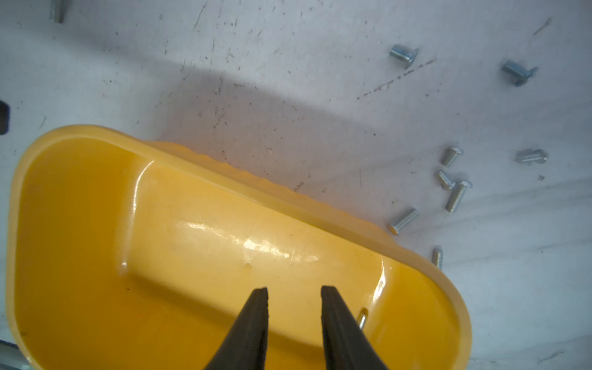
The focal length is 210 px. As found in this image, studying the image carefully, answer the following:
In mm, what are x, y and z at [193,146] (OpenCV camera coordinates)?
(-78, -26, 163)

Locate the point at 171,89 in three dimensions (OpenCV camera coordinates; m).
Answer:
(-0.091, -0.065, 0.156)

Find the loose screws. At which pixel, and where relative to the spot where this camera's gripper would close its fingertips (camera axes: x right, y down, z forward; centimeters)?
(454, 195), offset (11.7, -4.2, 5.6)

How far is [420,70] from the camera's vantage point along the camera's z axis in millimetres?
140

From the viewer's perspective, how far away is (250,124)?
6.13 inches

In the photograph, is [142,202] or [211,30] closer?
[211,30]

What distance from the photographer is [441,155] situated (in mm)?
149

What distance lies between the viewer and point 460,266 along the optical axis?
0.16m

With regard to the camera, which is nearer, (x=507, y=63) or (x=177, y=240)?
(x=507, y=63)

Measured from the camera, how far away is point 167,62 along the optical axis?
0.15 m

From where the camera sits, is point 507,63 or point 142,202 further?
point 142,202

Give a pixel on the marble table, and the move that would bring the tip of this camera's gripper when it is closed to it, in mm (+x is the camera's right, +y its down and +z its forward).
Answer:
(289, 80), offset (-3, -118, 52)

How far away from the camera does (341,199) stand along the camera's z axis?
0.16m

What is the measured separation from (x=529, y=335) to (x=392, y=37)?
246 mm

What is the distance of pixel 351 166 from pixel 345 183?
13mm

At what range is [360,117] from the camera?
14.8cm

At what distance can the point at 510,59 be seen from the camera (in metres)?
0.13

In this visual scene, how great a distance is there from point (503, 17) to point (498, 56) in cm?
2.1

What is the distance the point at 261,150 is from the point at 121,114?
114mm
